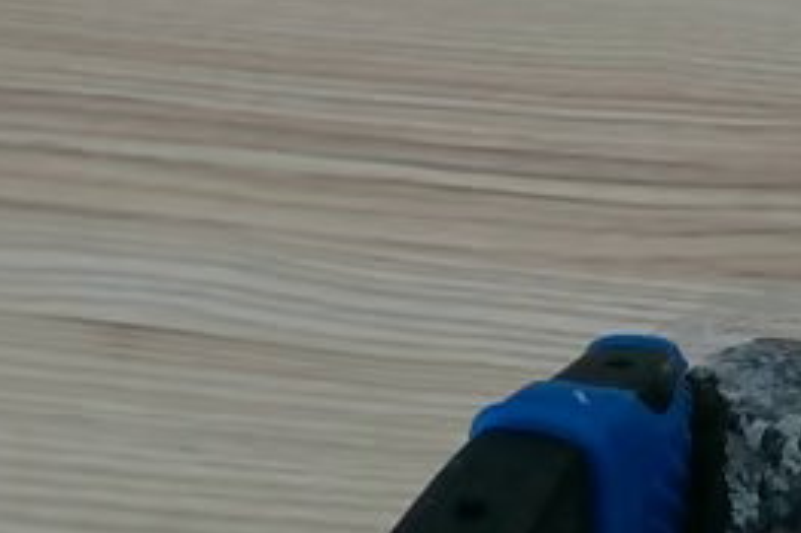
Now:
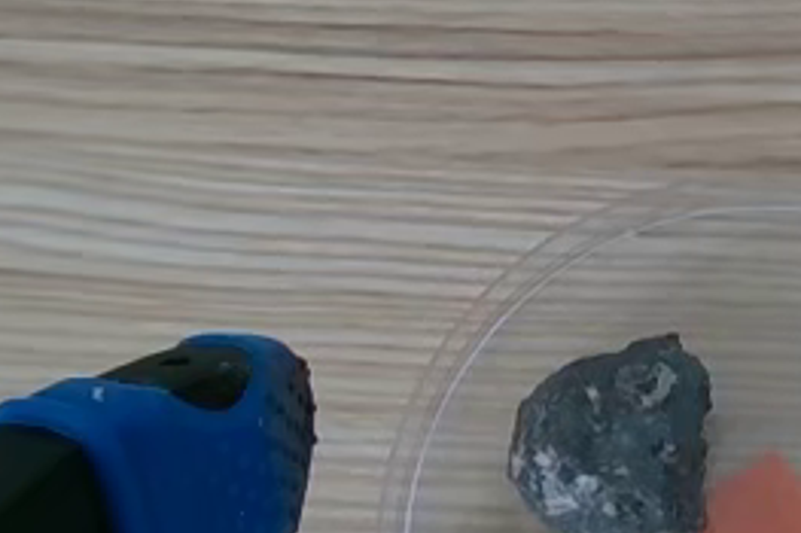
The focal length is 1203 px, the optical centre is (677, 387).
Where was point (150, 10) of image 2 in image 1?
[320, 128]
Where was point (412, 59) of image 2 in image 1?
[532, 178]
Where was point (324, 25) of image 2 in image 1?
[461, 147]
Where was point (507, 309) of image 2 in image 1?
hidden
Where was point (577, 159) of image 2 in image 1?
[663, 266]
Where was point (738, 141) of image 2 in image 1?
[794, 257]
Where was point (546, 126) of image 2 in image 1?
[639, 238]
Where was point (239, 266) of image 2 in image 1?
[387, 339]
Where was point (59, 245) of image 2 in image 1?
[241, 315]
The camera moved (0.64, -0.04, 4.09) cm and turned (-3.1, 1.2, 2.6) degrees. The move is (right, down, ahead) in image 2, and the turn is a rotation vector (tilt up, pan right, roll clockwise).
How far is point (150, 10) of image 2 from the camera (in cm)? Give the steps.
Same point in image 1: (320, 128)
Lens distortion: small
With the camera's turn undone = (320, 128) rotated by (3.1, -1.2, -2.6) degrees = (274, 75)
Parallax in x = 274 − 150 = 124 px
Pixels from centre = 274 − 677 = -403 px
Depth = (focal length × move right − pixels from centre × move ahead) / parallax = (1203 × 0.64 − (-403) × 4.09) / 124 = (769.92 − (-1648.27)) / 124 = 2418.19 / 124 = 19.5 cm
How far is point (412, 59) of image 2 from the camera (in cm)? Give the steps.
Same point in image 1: (532, 178)
Lens distortion: small
With the camera's turn undone = (532, 178) rotated by (3.1, -1.2, -2.6) degrees = (494, 117)
Parallax in x = 494 − 412 = 82 px
Pixels from centre = 494 − 677 = -183 px
Depth = (focal length × move right − pixels from centre × move ahead) / parallax = (1203 × 0.64 − (-183) × 4.09) / 82 = (769.92 − (-748.47)) / 82 = 1518.39 / 82 = 18.5 cm
